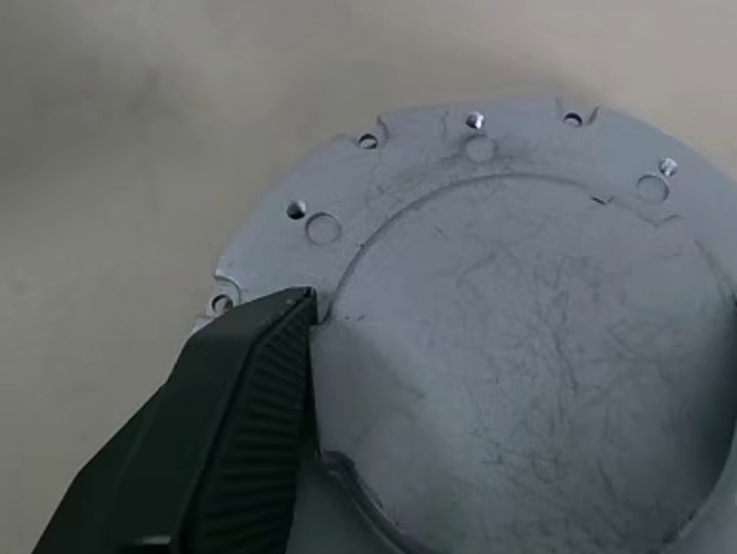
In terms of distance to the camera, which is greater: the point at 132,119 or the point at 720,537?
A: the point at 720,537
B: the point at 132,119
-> B
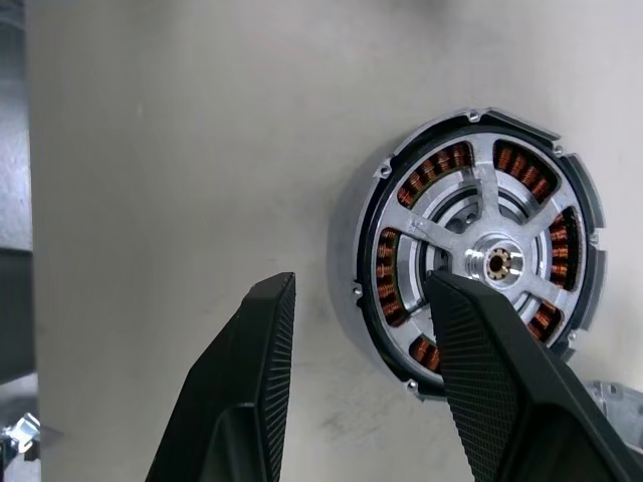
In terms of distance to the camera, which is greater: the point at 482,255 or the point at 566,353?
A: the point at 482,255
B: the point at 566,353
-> B
